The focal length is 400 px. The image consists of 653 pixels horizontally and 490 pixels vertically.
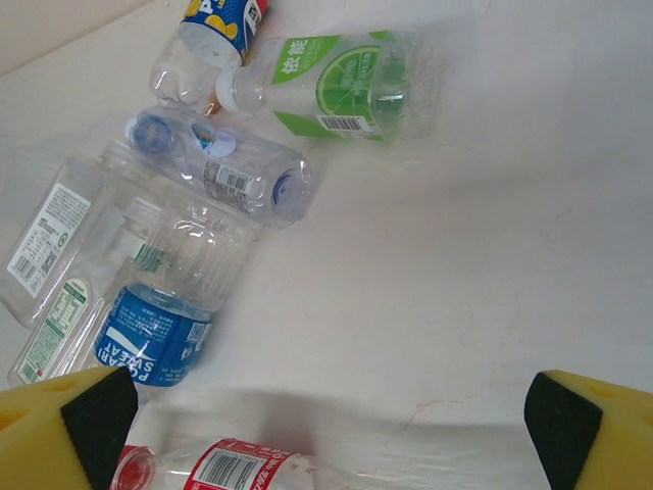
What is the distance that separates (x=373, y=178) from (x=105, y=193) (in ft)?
0.689

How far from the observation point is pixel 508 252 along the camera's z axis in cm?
22.5

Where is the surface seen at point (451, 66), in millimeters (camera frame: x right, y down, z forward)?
(88, -123, 276)

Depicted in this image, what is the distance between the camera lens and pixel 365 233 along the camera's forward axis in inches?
10.43

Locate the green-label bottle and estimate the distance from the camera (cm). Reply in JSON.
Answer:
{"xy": [342, 86], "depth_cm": 23.9}

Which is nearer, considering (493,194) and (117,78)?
(493,194)

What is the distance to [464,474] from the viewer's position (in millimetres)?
201

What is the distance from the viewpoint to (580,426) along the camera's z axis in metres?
0.074

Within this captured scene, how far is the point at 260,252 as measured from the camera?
0.295m

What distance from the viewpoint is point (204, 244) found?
0.293 m

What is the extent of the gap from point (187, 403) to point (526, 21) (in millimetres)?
348

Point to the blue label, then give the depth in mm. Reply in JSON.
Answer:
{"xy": [154, 342], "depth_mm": 241}

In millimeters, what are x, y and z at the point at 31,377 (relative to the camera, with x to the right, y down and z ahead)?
(-201, 91, 272)

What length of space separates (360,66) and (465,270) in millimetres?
134

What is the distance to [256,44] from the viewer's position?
1.197 ft

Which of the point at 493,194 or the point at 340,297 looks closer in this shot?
the point at 493,194

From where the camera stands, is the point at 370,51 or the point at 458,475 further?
the point at 370,51

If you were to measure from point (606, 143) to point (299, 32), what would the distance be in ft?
0.838

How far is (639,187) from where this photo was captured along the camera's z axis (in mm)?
208
